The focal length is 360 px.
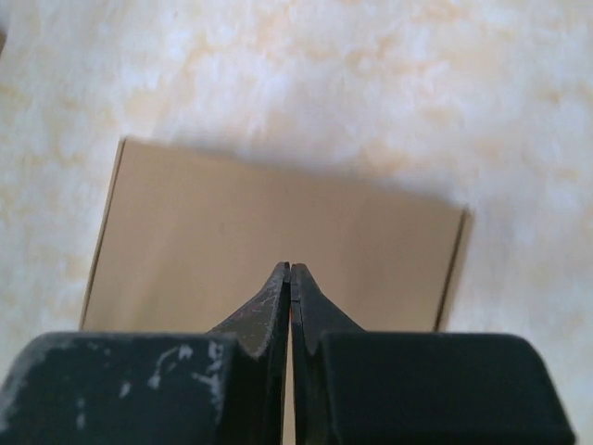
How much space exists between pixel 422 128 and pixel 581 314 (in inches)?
6.83

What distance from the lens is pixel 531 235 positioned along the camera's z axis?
0.851 feet

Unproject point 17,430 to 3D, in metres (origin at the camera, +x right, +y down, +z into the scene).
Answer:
(-0.023, 0.017, 0.029)

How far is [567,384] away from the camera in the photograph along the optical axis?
0.252 m

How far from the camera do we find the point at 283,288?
11.2cm

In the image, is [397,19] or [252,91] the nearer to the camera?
[397,19]

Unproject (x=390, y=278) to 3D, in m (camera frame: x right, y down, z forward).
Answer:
(0.056, 0.032, 0.217)

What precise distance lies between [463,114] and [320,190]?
0.137 m

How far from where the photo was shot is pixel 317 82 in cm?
30.3

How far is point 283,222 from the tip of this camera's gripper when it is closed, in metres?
0.081

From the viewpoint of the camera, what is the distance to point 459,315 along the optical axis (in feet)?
0.891

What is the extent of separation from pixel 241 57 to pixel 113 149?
0.513 feet

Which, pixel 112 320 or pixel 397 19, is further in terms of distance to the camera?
pixel 397 19

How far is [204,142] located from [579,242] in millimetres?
306

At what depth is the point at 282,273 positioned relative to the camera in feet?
0.428

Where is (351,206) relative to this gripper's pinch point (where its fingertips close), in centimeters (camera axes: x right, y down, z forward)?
(3.7, -3.2, 7.3)

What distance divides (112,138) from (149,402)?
38.3 cm

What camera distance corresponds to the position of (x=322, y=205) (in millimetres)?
224

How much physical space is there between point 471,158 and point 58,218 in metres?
0.395

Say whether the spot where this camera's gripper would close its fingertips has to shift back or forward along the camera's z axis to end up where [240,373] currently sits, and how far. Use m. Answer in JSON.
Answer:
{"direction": "back", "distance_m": 0.116}

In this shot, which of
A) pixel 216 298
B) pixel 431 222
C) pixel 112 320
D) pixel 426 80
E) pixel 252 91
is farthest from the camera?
pixel 252 91

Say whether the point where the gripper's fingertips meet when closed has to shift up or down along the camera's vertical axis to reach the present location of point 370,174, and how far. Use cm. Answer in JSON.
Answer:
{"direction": "up", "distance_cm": 6.1}

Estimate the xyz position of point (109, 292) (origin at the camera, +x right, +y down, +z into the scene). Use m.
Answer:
(-0.131, 0.047, 0.252)

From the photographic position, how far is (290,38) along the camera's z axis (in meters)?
0.310

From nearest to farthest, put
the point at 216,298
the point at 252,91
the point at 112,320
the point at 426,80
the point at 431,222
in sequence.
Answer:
1. the point at 431,222
2. the point at 216,298
3. the point at 112,320
4. the point at 426,80
5. the point at 252,91

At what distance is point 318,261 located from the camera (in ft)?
0.725

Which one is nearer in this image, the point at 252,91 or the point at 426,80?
the point at 426,80
